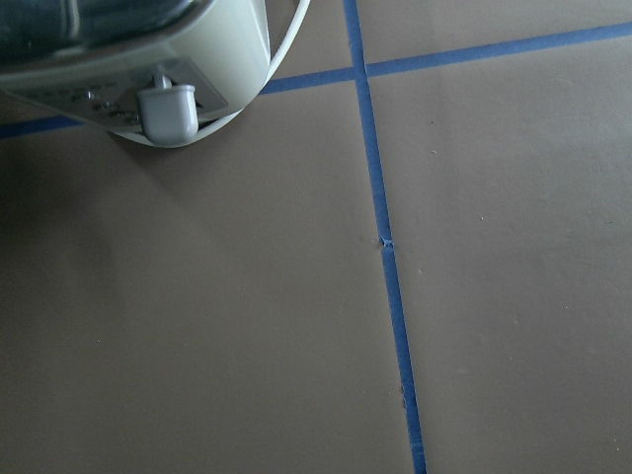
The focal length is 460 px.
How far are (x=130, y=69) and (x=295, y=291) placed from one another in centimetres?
20.6

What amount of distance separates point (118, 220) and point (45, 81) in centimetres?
17.3

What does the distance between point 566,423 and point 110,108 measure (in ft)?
1.304

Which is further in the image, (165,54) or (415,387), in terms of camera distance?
(415,387)

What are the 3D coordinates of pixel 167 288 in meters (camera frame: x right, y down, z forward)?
(-0.116, 0.038, 0.357)

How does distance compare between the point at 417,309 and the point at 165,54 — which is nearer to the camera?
the point at 165,54

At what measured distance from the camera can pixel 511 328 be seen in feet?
1.184

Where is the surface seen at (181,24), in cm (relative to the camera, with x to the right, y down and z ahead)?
(-5.2, -8.4, 17.8)

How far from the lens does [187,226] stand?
0.354 metres

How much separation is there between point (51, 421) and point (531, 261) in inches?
15.68

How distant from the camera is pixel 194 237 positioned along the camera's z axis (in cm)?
35.5

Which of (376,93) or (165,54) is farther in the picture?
(376,93)

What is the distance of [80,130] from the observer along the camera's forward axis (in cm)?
34.8

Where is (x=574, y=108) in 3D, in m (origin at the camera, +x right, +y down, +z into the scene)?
(0.197, -0.101, 0.350)

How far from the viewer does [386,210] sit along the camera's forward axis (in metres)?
0.355

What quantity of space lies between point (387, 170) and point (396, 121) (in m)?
0.037

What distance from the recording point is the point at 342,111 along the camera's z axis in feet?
1.146

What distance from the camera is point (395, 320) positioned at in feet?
1.182

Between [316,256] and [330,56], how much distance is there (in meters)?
0.152

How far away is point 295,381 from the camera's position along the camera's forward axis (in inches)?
14.28

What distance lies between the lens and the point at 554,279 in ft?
1.177
